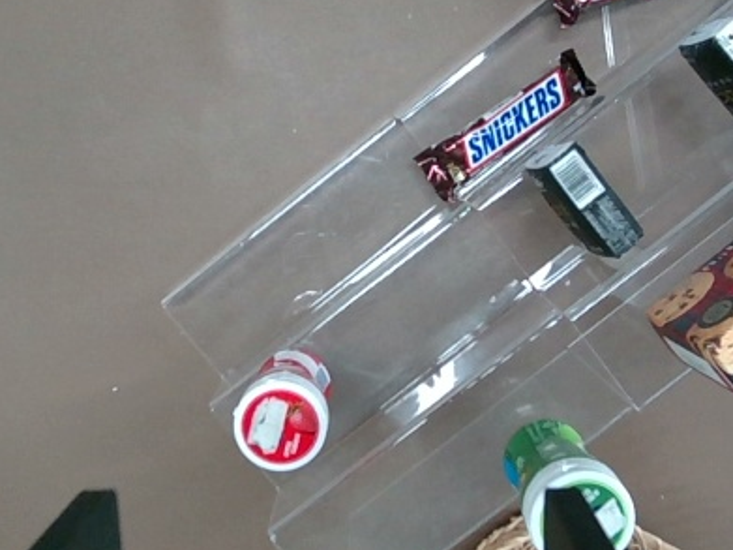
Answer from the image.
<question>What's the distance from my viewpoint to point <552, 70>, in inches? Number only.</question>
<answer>20.3</answer>
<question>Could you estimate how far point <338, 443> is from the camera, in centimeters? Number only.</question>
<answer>58.1</answer>
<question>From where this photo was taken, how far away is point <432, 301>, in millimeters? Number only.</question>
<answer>588</answer>
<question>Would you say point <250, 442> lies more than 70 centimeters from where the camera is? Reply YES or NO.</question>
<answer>NO</answer>
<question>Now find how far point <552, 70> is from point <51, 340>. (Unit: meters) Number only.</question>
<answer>0.432</answer>
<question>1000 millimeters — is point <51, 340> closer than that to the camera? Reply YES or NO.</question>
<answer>YES</answer>
